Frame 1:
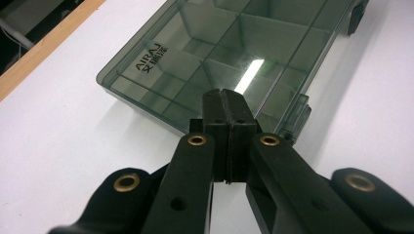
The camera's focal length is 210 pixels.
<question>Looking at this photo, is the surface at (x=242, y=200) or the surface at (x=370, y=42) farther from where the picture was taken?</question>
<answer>The surface at (x=370, y=42).</answer>
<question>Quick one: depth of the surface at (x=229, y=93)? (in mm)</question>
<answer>117 millimeters.</answer>
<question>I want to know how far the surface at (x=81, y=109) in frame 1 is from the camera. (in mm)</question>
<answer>213 millimeters.</answer>
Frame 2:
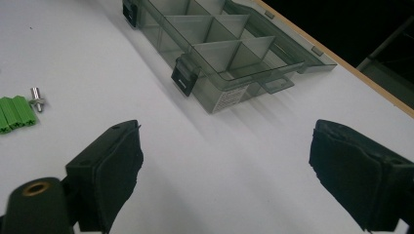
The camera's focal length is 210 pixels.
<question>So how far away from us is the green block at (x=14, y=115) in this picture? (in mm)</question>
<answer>134 millimeters.</answer>
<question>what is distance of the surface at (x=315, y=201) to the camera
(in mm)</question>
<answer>170 millimeters.</answer>
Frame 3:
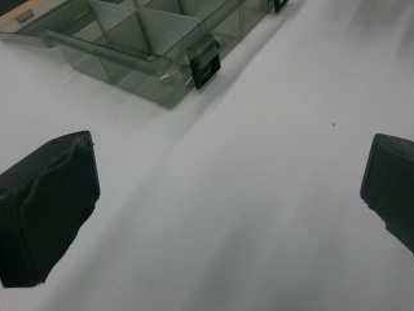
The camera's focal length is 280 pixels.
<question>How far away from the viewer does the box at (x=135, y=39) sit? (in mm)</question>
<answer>227 millimeters.</answer>
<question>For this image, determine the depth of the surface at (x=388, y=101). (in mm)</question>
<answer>174 millimeters.</answer>
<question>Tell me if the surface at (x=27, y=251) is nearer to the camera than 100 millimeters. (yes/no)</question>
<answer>Yes.</answer>
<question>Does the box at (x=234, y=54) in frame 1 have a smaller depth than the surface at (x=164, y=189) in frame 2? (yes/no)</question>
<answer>No.</answer>
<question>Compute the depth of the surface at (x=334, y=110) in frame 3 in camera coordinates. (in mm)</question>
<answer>177 millimeters.</answer>
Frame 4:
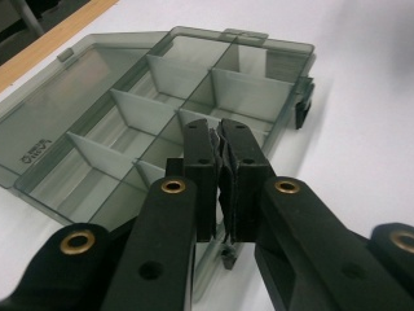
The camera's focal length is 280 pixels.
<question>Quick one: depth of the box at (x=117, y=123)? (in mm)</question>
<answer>238 millimeters.</answer>
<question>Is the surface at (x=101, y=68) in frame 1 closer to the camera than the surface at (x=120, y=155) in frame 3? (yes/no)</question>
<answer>No.</answer>
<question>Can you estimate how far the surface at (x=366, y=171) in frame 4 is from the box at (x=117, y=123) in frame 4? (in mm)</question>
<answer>194 millimeters.</answer>
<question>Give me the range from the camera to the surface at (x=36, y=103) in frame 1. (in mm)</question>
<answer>236 millimeters.</answer>
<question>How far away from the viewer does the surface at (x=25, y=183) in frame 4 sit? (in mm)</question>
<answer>174 millimeters.</answer>
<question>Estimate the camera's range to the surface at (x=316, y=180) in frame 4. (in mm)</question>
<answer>193 millimeters.</answer>
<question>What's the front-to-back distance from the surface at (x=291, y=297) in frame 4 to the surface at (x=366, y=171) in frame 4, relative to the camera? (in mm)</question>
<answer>126 millimeters.</answer>
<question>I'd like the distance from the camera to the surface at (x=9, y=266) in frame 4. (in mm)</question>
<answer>180 millimeters.</answer>
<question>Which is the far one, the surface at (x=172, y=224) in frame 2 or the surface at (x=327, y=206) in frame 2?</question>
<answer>The surface at (x=327, y=206) in frame 2.</answer>
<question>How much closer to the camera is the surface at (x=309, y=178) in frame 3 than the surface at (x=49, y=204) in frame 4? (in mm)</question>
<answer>52 millimeters.</answer>
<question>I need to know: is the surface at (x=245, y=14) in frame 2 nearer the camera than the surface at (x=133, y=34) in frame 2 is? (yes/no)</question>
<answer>No.</answer>
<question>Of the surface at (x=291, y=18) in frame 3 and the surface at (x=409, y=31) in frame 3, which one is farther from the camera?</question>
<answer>The surface at (x=291, y=18) in frame 3.</answer>
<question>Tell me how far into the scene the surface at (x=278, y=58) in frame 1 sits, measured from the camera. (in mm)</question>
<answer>171 millimeters.</answer>
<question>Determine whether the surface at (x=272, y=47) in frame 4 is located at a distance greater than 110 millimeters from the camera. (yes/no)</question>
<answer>Yes.</answer>
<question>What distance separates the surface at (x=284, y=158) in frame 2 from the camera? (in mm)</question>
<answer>190 millimeters.</answer>
